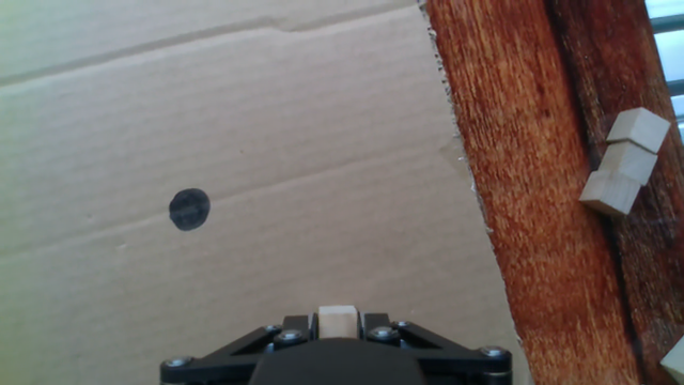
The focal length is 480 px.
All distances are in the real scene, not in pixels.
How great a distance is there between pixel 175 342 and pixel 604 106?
280mm

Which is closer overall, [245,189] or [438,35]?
[245,189]

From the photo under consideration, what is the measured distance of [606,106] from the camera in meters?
0.291

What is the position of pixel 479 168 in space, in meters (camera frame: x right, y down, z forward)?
(0.079, -0.011, 0.283)

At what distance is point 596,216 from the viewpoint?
28.8 centimetres

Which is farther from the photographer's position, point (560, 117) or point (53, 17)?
point (560, 117)

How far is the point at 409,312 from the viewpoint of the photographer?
10.56 inches

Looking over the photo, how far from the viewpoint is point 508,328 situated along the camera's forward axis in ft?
0.905

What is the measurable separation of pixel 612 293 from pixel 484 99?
13.8 centimetres

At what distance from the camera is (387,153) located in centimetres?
27.1

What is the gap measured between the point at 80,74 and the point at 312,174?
13.4 cm

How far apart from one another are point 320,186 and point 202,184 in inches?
2.49

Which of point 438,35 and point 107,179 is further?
point 438,35

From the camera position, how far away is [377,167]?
27.0cm

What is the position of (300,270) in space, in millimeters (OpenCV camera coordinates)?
(-24, 45, 264)

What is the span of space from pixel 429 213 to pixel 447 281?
4.0cm

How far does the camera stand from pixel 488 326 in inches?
10.79

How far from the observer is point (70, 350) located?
0.829 feet

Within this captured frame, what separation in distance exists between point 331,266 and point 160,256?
0.091 metres

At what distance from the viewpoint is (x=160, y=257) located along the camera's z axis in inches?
10.15

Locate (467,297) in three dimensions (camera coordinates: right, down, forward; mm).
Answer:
(69, 62, 273)
